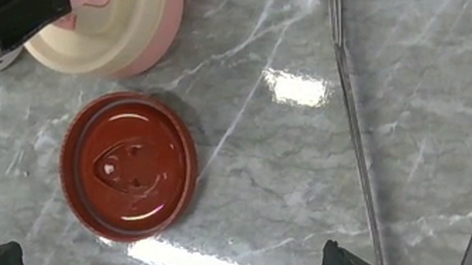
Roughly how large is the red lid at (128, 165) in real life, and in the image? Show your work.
Physical span ≈ 11.6 cm
Edge pixels: (128, 93), (128, 240)
Span in the image = 240 − 93 = 147 px
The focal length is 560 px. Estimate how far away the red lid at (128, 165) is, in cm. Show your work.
Distance from the camera = focal length × physical span / span in the image = 560 × 11.6 / 147 = 44.2 cm
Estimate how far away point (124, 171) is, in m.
0.45
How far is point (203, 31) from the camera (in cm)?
41.8
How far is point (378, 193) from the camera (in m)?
0.37
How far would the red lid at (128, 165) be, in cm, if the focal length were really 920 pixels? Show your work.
Distance from the camera = focal length × physical span / span in the image = 920 × 11.6 / 147 = 72.6 cm
